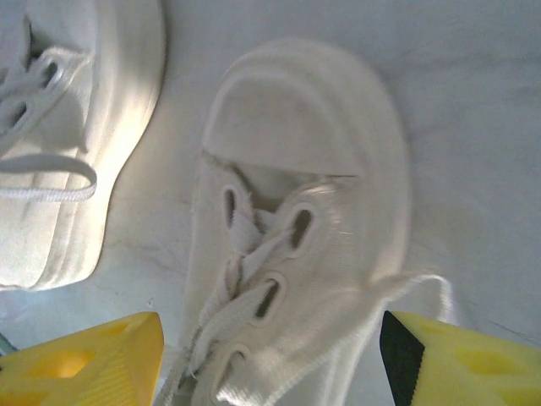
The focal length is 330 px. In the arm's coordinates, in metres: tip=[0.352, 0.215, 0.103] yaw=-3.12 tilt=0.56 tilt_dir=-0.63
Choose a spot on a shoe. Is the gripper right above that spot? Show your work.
Shoe: pixel (81, 71)
Going straight down, the gripper lands at: (320, 279)
Offset right in the picture ≈ -0.135 m
Offset up in the picture ≈ 0.097 m
Picture right, in the arm's axes = (cos(yaw), sin(yaw)) = (cos(-3.12), sin(-3.12)) = (-1.000, -0.022)
Picture up, in the arm's axes = (-sin(yaw), cos(yaw)) = (0.022, -1.000)
Move = offset right × picture right + offset up × picture up = -0.135 × (-1.000, -0.022) + 0.097 × (0.022, -1.000) = (0.137, -0.094) m
Target = tip + move = (0.352, 0.215) + (0.137, -0.094) = (0.489, 0.121) m
Length of the move = √(0.137² + (-0.094)²) = 0.166 m
Lined up (within 0.02 m)? 0.166 ≥ 0.02, so no
